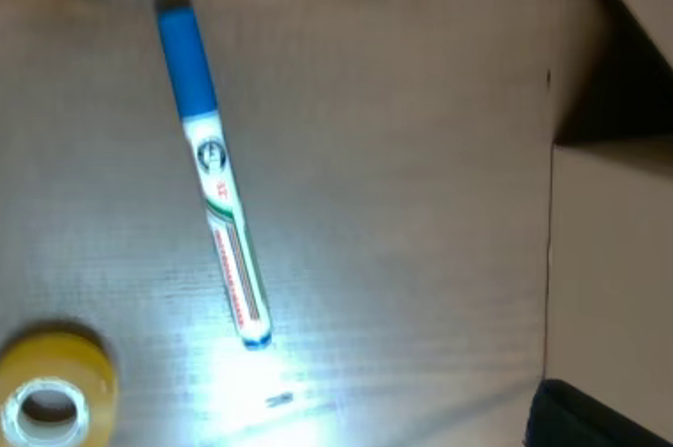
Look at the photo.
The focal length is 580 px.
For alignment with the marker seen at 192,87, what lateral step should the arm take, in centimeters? 2.2 centimeters left
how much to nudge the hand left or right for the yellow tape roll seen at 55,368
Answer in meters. 0.079 meters left
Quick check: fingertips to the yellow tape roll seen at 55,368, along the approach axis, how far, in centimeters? 10.7 centimeters
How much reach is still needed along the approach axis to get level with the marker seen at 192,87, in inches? 5.5 inches
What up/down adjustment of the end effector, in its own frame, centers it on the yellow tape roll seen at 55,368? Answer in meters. 0.089 meters down
